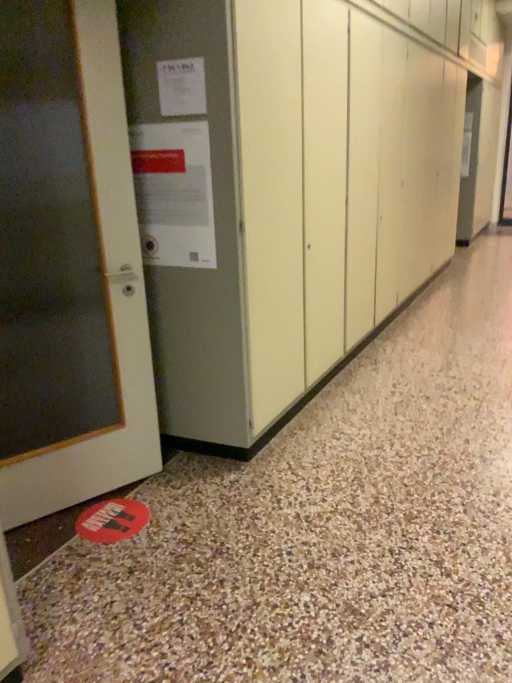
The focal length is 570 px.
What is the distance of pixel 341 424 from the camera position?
305 cm

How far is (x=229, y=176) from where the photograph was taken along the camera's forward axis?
231cm

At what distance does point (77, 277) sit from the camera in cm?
266

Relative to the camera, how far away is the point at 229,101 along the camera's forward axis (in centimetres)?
221

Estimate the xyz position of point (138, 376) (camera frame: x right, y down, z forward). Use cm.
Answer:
(-51, 19, 251)

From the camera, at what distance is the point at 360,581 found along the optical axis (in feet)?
6.46

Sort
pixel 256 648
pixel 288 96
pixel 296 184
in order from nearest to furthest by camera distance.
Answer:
pixel 256 648
pixel 288 96
pixel 296 184

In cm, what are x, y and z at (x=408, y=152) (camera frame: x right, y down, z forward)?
(124, -147, 462)

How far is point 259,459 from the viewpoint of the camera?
2.75 meters

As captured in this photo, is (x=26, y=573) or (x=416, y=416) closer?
(x=26, y=573)

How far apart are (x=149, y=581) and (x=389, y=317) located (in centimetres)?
329

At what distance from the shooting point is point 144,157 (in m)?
2.40

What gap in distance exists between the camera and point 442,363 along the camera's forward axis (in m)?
3.80

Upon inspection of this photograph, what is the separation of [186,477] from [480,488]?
130cm

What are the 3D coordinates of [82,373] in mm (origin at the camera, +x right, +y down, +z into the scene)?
(-869, 199, 2877)

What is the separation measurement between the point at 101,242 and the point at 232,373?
81 centimetres

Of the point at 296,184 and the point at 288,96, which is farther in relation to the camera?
the point at 296,184

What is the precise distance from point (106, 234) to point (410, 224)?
334 cm

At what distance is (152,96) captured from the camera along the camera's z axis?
7.55 feet

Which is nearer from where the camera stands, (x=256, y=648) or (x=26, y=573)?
(x=256, y=648)

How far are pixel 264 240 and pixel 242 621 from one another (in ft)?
5.08

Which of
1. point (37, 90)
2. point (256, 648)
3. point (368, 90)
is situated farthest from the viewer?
point (368, 90)

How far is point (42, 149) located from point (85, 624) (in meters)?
1.92
